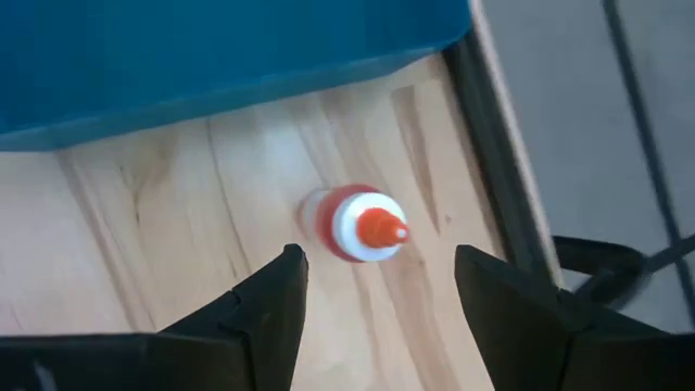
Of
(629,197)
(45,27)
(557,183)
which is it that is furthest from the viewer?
(629,197)

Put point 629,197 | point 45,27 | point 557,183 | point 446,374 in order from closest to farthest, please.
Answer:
point 45,27 → point 446,374 → point 557,183 → point 629,197

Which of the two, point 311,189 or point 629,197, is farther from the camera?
point 629,197

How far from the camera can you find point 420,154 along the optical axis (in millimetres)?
248

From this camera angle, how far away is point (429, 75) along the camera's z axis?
9.82 inches

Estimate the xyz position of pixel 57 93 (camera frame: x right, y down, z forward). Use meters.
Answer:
(-0.159, -0.056, 0.188)

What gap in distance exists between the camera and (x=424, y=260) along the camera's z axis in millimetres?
249

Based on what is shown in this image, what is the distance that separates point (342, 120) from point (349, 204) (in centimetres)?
11.1

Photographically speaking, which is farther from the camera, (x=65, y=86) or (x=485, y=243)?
(x=485, y=243)

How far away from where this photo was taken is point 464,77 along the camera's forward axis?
0.804 feet

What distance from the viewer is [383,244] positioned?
0.12 meters

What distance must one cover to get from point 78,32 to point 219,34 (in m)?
0.07

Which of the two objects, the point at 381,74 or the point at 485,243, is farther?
the point at 485,243

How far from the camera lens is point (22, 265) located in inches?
7.26

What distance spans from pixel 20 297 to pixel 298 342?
18.6cm

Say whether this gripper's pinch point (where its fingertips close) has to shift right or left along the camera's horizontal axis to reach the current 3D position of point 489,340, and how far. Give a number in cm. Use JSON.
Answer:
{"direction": "right", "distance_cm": 2.4}

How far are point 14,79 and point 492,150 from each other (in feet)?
0.95

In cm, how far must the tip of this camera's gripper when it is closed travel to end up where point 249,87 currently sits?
10.0

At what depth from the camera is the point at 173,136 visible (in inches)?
8.05

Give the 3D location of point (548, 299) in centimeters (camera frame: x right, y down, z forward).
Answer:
(4.0, 2.0, 6.9)

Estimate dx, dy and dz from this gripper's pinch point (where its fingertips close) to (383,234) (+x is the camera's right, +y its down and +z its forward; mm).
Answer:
(2, -6, 12)

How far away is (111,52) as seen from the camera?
19.6 centimetres

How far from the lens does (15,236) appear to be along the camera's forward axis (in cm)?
18.4

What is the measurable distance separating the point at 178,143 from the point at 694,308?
2053mm

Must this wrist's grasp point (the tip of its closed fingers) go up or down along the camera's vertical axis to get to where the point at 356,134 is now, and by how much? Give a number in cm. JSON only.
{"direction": "up", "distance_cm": 6.1}

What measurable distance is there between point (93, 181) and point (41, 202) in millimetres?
27

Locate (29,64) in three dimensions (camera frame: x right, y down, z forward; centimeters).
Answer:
(-17.1, -7.1, 18.6)
